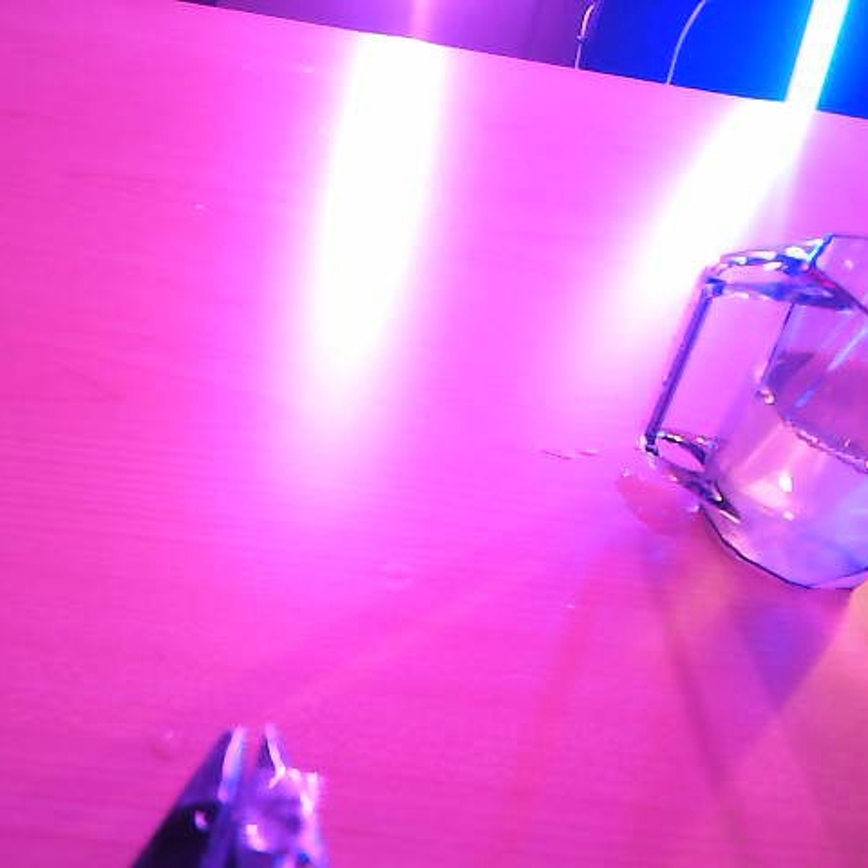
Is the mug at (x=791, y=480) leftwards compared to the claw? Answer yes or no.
No
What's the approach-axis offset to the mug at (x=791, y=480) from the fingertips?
167 mm
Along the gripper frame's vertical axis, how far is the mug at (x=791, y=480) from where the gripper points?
Down: 64 mm
